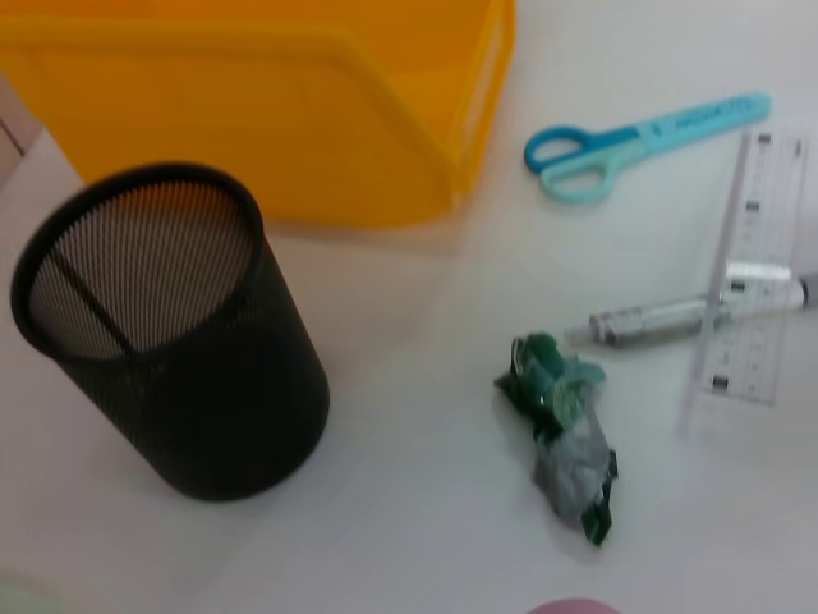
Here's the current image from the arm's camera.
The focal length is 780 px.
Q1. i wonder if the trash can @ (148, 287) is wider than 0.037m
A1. Yep.

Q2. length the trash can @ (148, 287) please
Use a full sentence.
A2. The longest visible dimension of the trash can @ (148, 287) is 0.129m.

